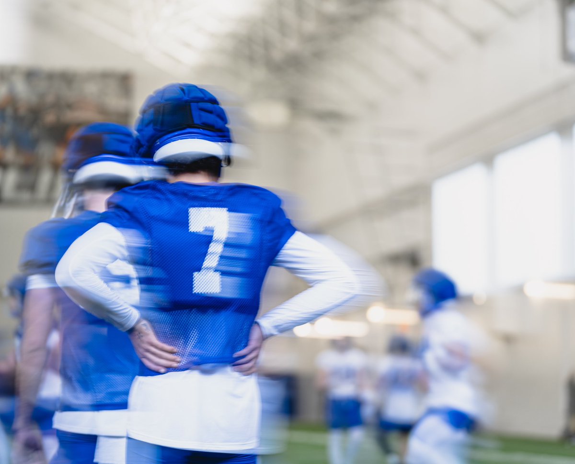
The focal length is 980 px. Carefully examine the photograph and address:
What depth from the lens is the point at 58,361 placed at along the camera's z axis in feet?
12.2

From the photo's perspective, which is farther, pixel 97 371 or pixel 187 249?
pixel 97 371

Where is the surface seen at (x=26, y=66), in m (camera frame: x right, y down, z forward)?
(-6.13, -3.89, 23.06)

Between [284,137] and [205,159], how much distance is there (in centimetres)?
2979

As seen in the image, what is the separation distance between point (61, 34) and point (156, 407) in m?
28.4

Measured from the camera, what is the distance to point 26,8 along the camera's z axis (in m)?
20.9

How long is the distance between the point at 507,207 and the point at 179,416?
1761cm

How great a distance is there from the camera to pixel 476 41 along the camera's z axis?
803 inches

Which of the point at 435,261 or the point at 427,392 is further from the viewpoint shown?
the point at 435,261

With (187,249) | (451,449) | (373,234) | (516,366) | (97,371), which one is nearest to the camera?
(187,249)

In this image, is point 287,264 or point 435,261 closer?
point 287,264

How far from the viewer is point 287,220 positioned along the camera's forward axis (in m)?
2.45

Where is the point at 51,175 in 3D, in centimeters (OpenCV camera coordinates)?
(-573, -136, 2383)

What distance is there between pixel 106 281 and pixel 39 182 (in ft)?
70.1

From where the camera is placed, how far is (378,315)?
2639cm

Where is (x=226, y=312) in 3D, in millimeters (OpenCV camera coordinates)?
(-141, 187, 2293)

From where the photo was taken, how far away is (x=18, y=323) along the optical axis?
12.9 feet

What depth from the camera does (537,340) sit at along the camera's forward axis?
19828mm

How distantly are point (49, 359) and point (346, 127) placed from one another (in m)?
25.0

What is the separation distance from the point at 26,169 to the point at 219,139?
70.5ft

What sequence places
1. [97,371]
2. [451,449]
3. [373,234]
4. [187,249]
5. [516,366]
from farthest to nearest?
[373,234], [516,366], [451,449], [97,371], [187,249]

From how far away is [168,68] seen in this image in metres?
29.7

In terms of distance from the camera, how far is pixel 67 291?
7.77 feet
